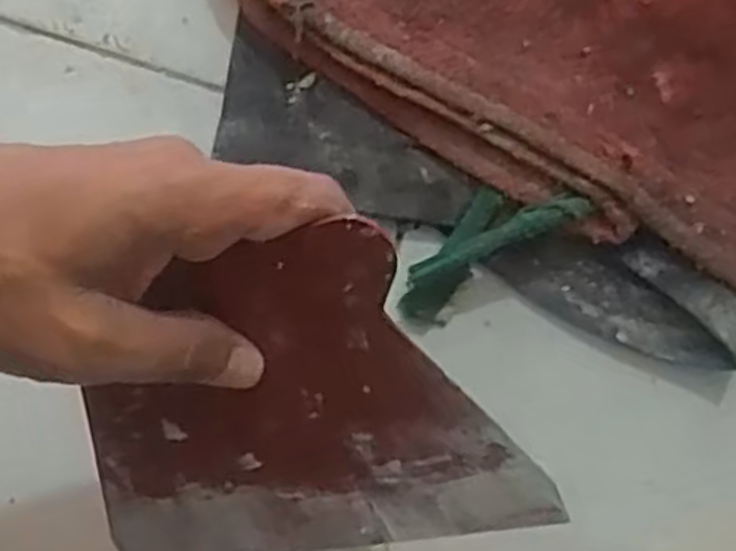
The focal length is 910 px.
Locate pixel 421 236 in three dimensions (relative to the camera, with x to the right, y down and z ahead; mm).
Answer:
(26, -19, 448)

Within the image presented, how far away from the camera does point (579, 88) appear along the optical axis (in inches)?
17.40

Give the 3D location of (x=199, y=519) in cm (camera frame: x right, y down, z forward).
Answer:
(-6.3, 9.1, 34.1)

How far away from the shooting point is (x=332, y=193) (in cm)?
26.8

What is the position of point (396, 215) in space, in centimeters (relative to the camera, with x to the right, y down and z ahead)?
(1.4, -2.9, 44.2)

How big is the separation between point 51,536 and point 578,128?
0.31 meters

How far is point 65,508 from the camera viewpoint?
41.0 centimetres

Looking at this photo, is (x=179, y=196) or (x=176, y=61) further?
(x=176, y=61)

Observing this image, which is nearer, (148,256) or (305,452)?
(148,256)

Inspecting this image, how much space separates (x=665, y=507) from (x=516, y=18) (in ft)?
0.80

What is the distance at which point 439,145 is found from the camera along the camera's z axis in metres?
0.44

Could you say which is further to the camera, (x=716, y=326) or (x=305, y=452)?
(x=716, y=326)

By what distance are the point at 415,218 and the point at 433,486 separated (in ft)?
0.55

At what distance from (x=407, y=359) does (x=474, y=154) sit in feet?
0.57

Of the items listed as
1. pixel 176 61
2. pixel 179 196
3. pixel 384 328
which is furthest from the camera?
pixel 176 61

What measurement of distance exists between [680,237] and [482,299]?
95mm

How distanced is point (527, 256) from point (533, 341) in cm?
4.1

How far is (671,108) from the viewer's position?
0.45m

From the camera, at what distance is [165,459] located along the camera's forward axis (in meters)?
0.33

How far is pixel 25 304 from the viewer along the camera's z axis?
0.24 meters

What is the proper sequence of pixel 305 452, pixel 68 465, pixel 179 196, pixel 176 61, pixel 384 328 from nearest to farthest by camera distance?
pixel 179 196 → pixel 384 328 → pixel 305 452 → pixel 68 465 → pixel 176 61

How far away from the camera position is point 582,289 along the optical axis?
1.467 ft

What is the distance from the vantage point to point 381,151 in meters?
0.44
